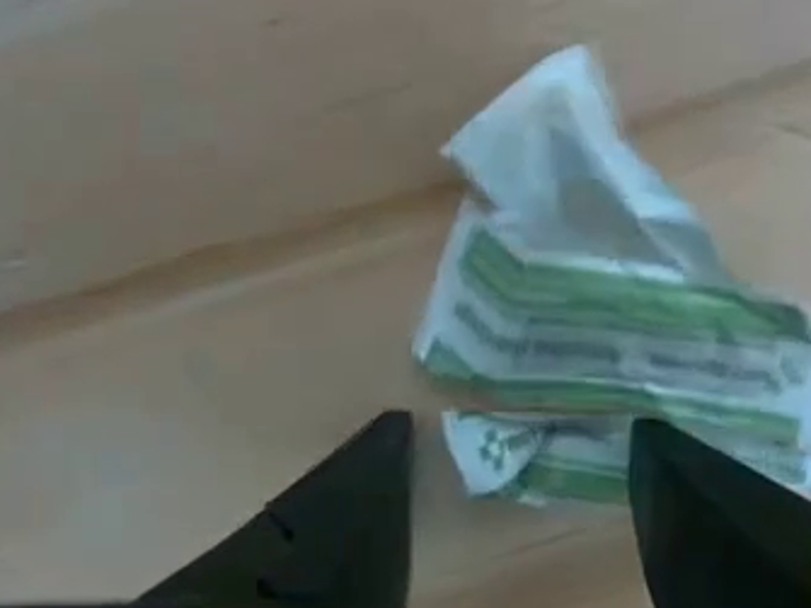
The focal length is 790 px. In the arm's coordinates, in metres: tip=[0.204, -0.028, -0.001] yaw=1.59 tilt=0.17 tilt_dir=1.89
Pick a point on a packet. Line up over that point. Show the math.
Packet: at (620, 357)
Spot straight below the gripper: (529, 449)
Offset right in the picture: about 0.010 m
Offset up in the picture: about 0.015 m
Picture right, in the arm's axes = (cos(yaw), sin(yaw)) = (cos(1.59), sin(1.59)) = (-0.019, 1.000)
Picture up, in the arm's axes = (-sin(yaw), cos(yaw)) = (-1.000, -0.019)
Move = offset right * picture right + offset up * picture up = 0.010 * (-0.019, 1.000) + 0.015 * (-1.000, -0.019) = (-0.015, 0.010) m
Target = tip + move = (0.204, -0.028) + (-0.015, 0.010) = (0.189, -0.018) m
Distance to move = sqrt((-0.015)^2 + 0.010^2) = 0.018 m
Already lined up (within 0.02 m)? 0.018 < 0.02, so yes
